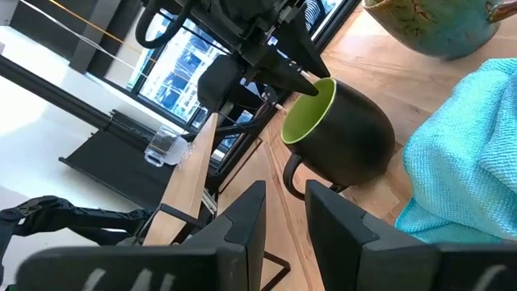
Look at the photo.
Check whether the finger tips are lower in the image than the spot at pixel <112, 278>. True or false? False.
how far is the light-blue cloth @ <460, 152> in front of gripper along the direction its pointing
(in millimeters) 65 mm.
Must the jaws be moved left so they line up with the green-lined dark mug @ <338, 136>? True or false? false
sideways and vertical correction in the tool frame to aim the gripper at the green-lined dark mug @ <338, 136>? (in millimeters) Shift 60 mm right and 23 mm down.
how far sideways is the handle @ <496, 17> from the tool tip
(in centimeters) 19.9 cm right, approximately.
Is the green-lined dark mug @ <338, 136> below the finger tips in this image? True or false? False.
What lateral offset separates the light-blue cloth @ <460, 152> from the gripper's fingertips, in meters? Should be 0.120 m right.
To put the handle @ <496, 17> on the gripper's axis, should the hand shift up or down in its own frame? Move up.
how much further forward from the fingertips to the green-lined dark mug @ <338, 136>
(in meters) About 0.143 m.
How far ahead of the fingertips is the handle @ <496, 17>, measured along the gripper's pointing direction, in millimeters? Still 166 mm.
